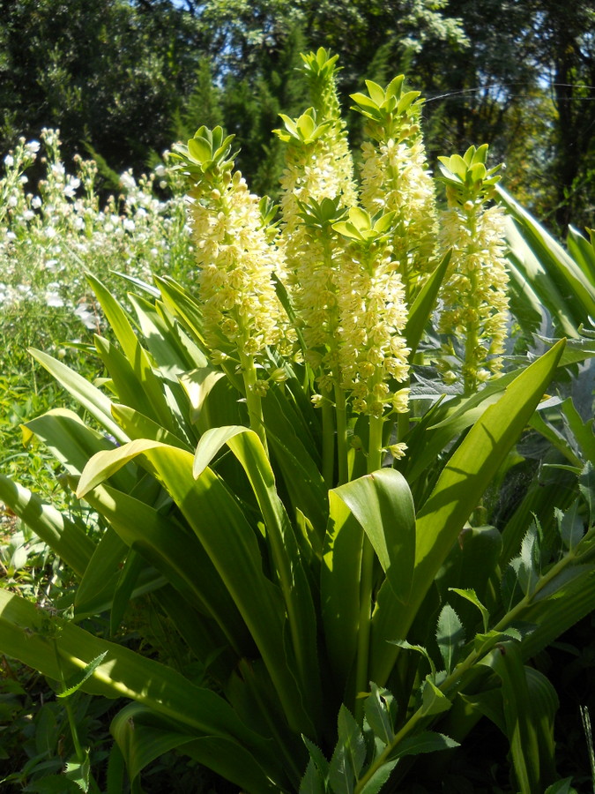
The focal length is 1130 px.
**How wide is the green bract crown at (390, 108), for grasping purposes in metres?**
0.08 meters

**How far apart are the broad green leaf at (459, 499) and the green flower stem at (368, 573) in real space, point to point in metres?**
0.15 meters

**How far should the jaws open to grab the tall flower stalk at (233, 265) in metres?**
0.09 meters

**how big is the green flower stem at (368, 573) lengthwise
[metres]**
0.36 meters

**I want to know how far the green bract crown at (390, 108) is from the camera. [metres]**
1.34 meters

